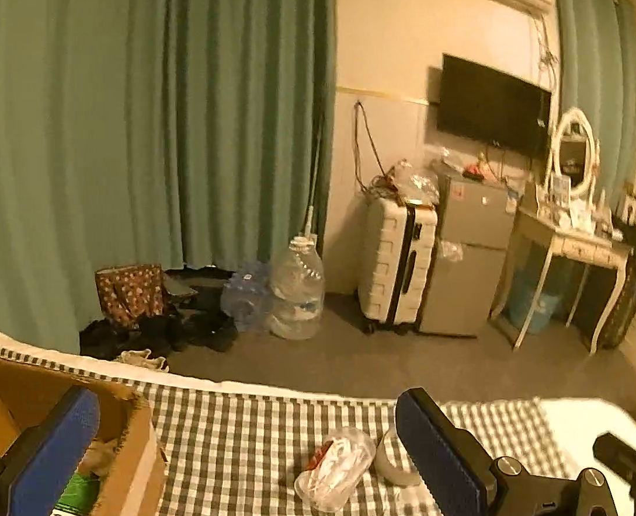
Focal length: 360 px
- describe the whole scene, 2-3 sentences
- The camera looks across a checkered cloth holding an open cardboard box, a clear plastic container and a roll of tape. Beyond it, big water bottles and a patterned bag sit on the floor by green curtains. Along the far wall are a suitcase, a fridge and a white vanity table with an oval mirror, with a TV mounted above.
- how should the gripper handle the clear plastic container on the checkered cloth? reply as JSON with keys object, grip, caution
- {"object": "clear plastic container", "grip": "light pinch on opposite sides", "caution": "thin plastic may crush, so close slowly and keep force low"}
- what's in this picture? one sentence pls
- A bedroom seen over a black-and-white checkered cloth, with green curtains, a suitcase, a small fridge, a TV on the wall and a vanity table in the background.
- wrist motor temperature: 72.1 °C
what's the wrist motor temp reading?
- The wrist motor temperature reads 72.1 °C.
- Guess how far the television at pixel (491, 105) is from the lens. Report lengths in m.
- 1.64 metres
